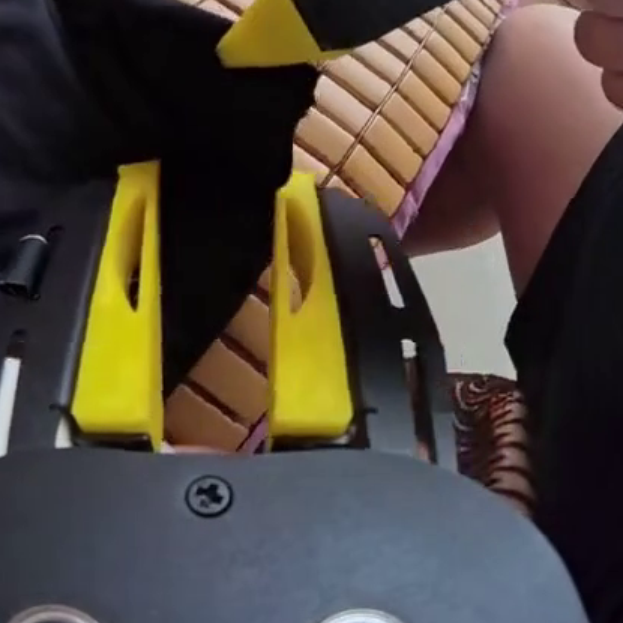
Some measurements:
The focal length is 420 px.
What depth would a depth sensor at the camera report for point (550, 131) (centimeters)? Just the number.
24.4
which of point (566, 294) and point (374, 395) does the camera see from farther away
point (566, 294)
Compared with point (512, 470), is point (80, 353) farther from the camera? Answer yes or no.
no
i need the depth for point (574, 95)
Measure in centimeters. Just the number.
23.1
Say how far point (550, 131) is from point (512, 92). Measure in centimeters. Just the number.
4.5
